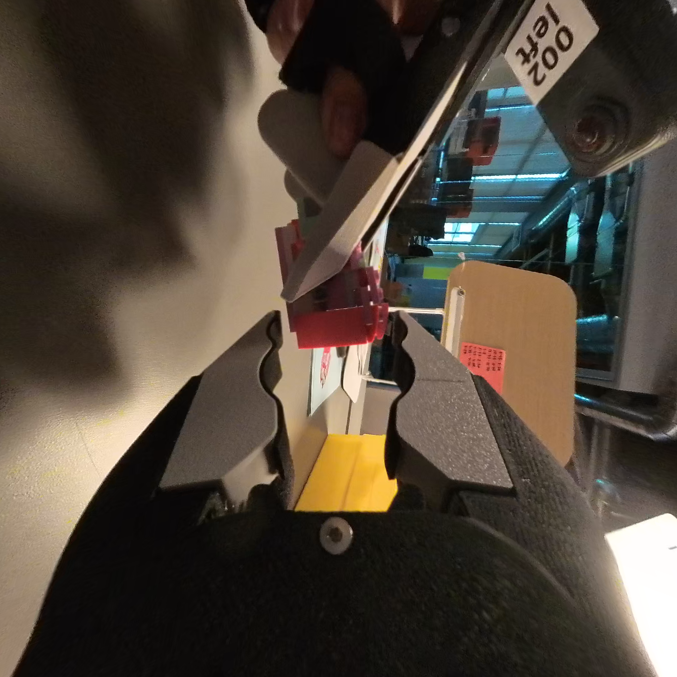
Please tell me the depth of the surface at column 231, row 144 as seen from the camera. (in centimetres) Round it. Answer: Its depth is about 15 centimetres.
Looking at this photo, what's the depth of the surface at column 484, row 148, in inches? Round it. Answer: Roughly 137 inches.
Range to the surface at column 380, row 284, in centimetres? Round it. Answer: It's about 309 centimetres away.
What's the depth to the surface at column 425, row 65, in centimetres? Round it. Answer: Around 9 centimetres.
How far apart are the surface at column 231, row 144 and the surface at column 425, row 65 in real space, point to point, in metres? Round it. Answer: I get 0.10 metres.
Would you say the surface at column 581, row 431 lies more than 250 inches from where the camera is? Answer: No.
